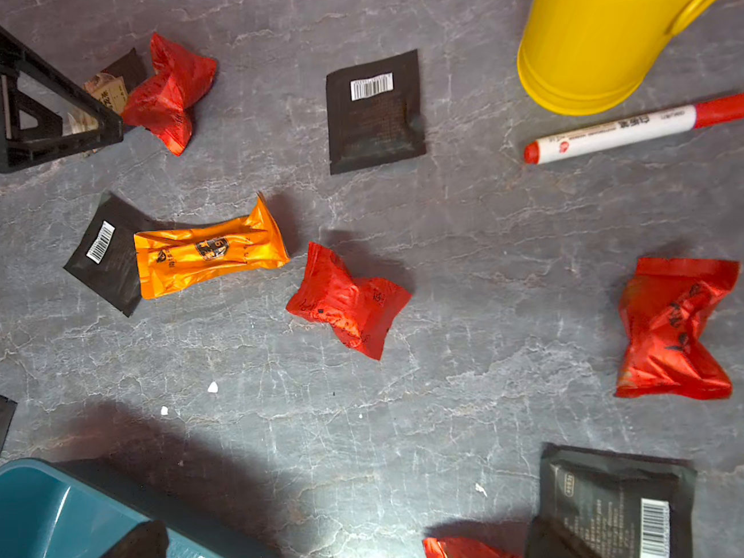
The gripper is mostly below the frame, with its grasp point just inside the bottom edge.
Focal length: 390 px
**Question:** Given the gripper's current pointing direction, how far ahead of the fingertips is the red foil pouch at pixel [674, 292]?
**Answer:** 159 millimetres in the pointing direction.

**Question:** Tell me the distance from the camera to the black packet at pixel [621, 499].
**Answer:** Estimated at 251 millimetres.

**Question:** In the photo, does the red foil pouch at pixel [674, 292] appear to the left of the hand? (yes/no)
**Answer:** no

**Question:** Which way is the black packet at pixel [621, 499], left or right of the gripper jaws?
**Answer:** My answer: right.

